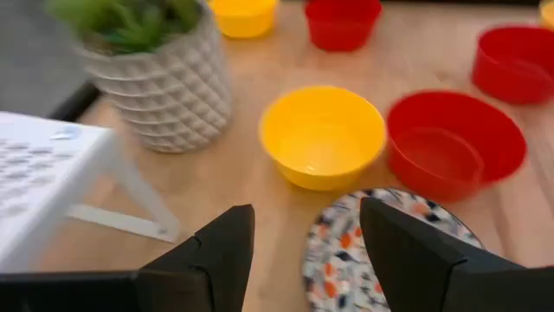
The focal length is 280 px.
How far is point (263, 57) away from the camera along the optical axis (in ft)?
1.402

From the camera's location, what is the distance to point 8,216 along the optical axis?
122mm

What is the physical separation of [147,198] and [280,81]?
248 millimetres

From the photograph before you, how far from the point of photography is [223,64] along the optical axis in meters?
0.313

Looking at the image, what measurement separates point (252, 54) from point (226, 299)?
418mm

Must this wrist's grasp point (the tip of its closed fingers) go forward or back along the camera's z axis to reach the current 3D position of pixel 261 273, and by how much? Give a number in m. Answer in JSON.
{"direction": "forward", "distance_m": 0.122}

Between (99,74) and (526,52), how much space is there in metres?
0.503

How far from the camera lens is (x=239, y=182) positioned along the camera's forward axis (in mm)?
290

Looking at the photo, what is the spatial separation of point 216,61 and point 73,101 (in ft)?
0.799

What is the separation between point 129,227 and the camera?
0.264 meters

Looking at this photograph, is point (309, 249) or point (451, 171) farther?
point (451, 171)

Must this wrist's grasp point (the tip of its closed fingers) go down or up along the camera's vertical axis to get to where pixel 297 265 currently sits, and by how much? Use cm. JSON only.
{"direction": "down", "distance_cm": 7.0}

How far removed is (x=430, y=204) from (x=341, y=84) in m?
0.201

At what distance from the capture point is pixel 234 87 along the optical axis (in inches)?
15.23

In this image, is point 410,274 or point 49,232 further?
point 49,232

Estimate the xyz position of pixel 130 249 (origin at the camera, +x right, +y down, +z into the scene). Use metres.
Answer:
(-0.135, 0.081, 0.251)

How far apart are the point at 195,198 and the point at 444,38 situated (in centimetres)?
43.1

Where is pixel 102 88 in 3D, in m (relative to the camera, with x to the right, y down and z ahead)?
(-0.154, -0.061, 0.242)

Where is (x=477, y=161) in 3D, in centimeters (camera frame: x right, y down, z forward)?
(19.6, 0.3, 27.5)

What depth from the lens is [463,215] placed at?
0.252 metres

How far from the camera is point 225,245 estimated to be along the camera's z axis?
7.0cm

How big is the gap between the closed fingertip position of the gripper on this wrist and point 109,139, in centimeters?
12.6

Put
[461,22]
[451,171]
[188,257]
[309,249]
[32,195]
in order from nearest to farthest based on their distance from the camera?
[188,257]
[32,195]
[309,249]
[451,171]
[461,22]

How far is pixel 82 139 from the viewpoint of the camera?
0.151 m

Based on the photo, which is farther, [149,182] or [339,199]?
[149,182]

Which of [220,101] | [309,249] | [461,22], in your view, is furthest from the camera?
[461,22]

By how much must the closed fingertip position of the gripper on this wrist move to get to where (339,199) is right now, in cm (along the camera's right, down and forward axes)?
(4.4, 1.8, 14.4)
